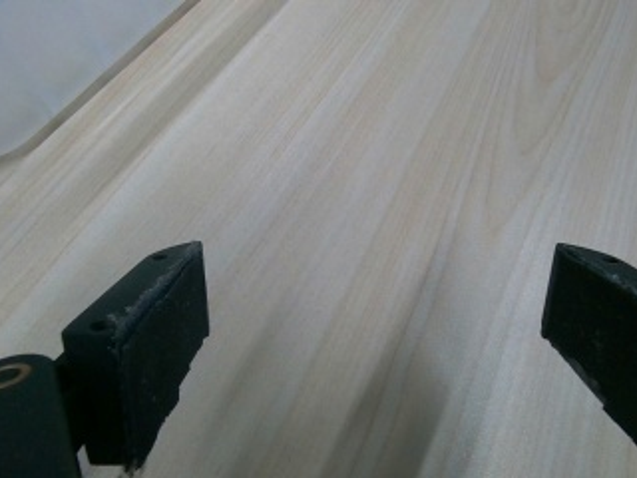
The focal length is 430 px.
Query: So how far is the surface at (586, 377) from the surface at (616, 180) in inches?
Result: About 4.5 inches
Query: Which lies at a shorter distance from the camera: the surface at (215, 333) or the surface at (616, 180)?
Result: The surface at (215, 333)
Query: Estimate the extra distance from the camera to the surface at (566, 389) compared with the surface at (586, 377). In inches, please.
Result: About 1.8 inches
Query: how far away is the surface at (450, 239) from the surface at (333, 375)
In inches, please.
Result: About 2.4 inches
Query: Now determine: the surface at (450, 239) or the surface at (333, 375), which is farther from the camera?
Result: The surface at (450, 239)
Query: How far does the surface at (166, 425) lie from the point of view of this shot in inches?
Result: About 4.6 inches
Query: What's the spatial distance between the surface at (215, 333) and the surface at (166, 425) in inches?
Result: About 1.1 inches
